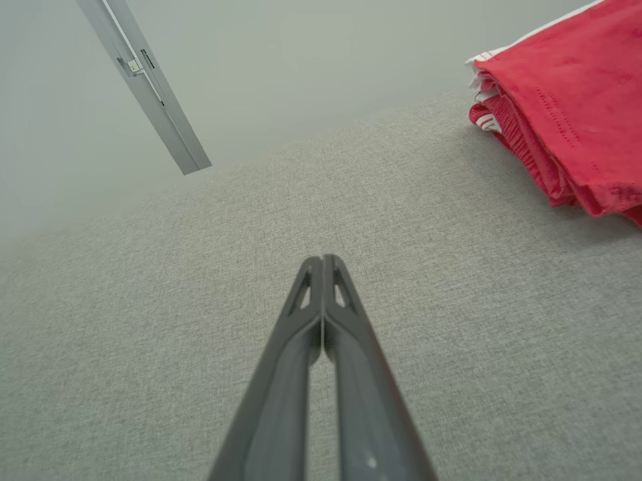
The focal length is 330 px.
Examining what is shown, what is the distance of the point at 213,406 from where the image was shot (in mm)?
176

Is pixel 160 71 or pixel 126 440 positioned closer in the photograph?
pixel 126 440

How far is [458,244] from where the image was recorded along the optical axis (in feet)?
0.694

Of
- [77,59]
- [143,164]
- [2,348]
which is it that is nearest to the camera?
[2,348]

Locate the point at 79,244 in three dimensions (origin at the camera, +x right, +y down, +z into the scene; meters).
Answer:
(-0.265, 0.005, 0.352)

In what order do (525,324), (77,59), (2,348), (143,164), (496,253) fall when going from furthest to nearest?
(143,164) > (77,59) > (2,348) > (496,253) > (525,324)

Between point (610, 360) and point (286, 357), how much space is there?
0.526 feet

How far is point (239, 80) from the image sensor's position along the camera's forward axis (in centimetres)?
64.8

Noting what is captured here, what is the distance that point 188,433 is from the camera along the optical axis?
0.553 feet

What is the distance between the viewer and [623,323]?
0.156 metres

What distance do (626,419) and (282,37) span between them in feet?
2.255

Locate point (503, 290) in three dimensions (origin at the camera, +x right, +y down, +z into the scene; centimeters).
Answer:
(9.9, 2.7, 18.2)

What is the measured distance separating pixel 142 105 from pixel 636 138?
2.461 feet

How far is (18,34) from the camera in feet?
1.805

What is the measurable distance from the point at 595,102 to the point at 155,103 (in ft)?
2.328

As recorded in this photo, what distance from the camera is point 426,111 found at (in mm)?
374

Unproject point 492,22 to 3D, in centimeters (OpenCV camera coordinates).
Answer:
(33.1, -42.1, 63.2)

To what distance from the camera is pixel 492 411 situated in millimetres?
145

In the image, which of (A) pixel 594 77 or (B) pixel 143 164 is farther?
(B) pixel 143 164

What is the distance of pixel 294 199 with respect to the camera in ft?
0.974

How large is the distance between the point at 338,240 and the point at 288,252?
38mm

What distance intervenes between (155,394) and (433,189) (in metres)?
0.234

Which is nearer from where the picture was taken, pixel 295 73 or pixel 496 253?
pixel 496 253
